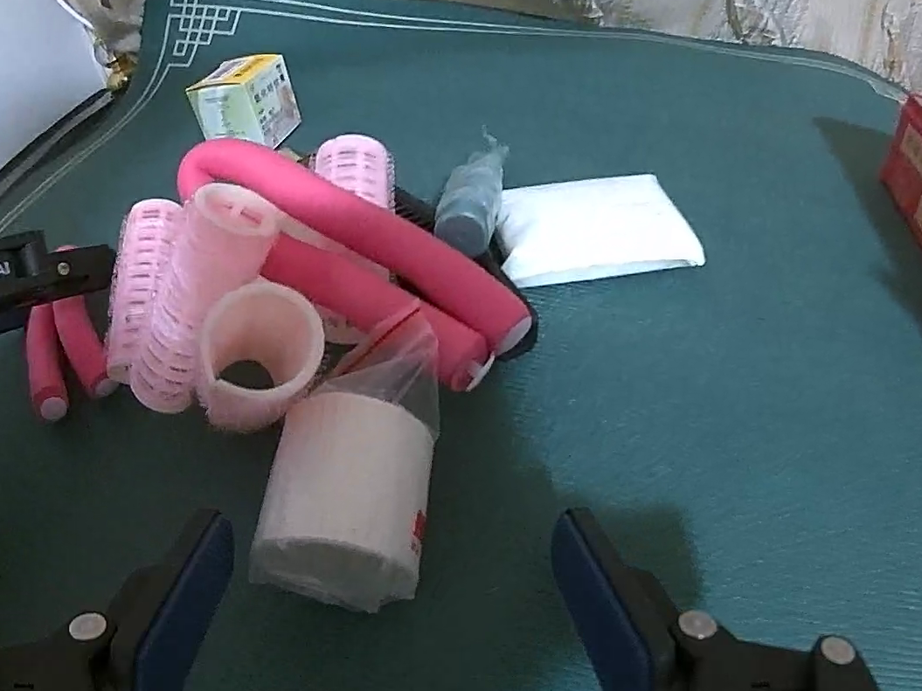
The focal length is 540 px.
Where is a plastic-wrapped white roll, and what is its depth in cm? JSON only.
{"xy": [344, 495], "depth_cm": 10.6}
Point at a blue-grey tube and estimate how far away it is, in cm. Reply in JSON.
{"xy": [470, 197], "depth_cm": 16.0}
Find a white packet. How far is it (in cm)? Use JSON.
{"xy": [602, 228], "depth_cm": 17.2}
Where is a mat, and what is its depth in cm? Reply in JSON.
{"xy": [705, 460], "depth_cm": 13.1}
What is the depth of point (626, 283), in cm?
17.7
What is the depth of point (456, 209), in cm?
15.6
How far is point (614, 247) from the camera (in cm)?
16.7
